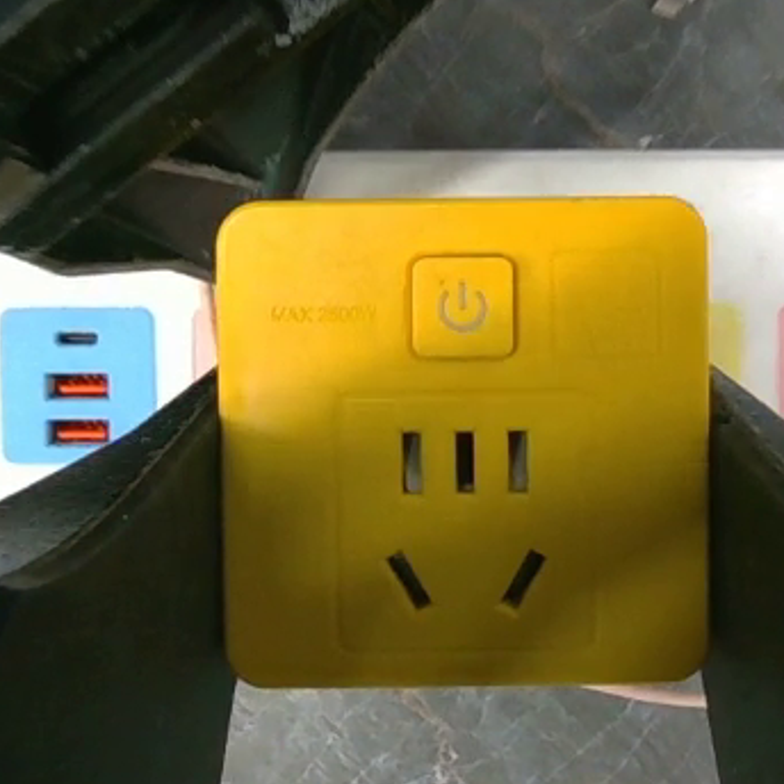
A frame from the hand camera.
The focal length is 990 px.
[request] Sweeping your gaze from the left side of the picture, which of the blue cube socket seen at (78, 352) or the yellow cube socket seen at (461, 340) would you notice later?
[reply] the yellow cube socket
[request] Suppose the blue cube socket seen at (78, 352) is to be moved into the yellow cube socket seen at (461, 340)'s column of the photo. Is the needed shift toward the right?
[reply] yes
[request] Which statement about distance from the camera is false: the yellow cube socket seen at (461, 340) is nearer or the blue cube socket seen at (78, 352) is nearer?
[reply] the blue cube socket is nearer
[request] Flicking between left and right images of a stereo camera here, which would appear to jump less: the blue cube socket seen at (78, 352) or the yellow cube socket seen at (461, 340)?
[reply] the blue cube socket
